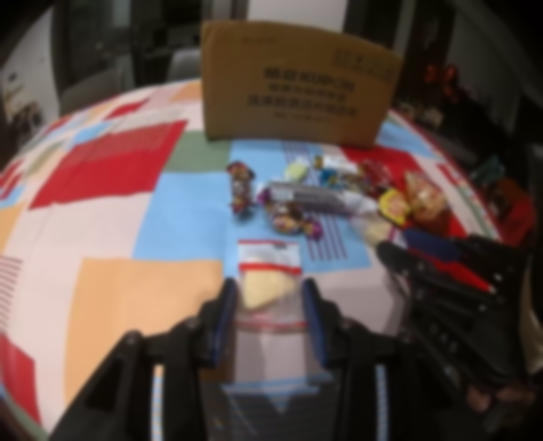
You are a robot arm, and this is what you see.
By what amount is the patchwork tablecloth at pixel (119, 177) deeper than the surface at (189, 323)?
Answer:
approx. 11 centimetres
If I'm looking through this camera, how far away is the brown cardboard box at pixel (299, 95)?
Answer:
approx. 19 centimetres
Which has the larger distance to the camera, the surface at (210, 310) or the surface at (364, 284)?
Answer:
the surface at (364, 284)
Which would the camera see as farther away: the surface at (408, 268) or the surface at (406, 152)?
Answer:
the surface at (406, 152)
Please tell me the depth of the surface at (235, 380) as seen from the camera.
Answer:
approx. 9 centimetres
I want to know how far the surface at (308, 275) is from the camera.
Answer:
approx. 14 centimetres
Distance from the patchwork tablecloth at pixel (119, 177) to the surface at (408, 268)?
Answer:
approx. 28 centimetres
